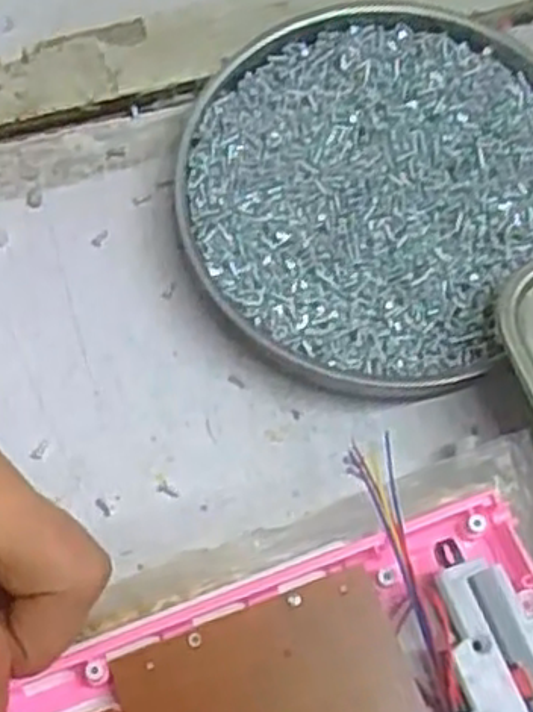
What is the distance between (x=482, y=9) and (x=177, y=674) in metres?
0.26

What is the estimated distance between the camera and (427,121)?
34.6cm

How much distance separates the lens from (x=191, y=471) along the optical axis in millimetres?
321

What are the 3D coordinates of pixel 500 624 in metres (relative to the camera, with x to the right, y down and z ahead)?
(0.059, 0.068, 0.255)

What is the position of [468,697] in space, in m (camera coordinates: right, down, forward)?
(0.050, 0.084, 0.245)

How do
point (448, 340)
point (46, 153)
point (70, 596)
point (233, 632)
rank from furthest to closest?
1. point (46, 153)
2. point (448, 340)
3. point (233, 632)
4. point (70, 596)

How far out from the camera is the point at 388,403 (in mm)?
328

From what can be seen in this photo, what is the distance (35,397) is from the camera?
326 millimetres

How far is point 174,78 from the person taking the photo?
0.37m

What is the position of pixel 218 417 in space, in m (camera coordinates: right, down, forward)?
(-0.016, 0.020, 0.328)

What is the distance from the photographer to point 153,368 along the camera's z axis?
0.33m

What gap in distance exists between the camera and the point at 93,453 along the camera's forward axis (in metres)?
0.32

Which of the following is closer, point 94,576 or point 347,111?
point 94,576

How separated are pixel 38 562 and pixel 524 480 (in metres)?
0.14

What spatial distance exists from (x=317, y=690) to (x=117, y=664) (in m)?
0.05

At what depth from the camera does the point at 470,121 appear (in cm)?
34.6

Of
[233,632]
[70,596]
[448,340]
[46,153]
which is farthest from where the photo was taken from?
[46,153]

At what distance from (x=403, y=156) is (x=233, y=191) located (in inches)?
2.27

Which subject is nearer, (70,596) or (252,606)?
(70,596)

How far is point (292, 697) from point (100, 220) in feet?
0.58

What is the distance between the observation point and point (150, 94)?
367mm

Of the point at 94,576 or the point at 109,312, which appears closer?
the point at 94,576
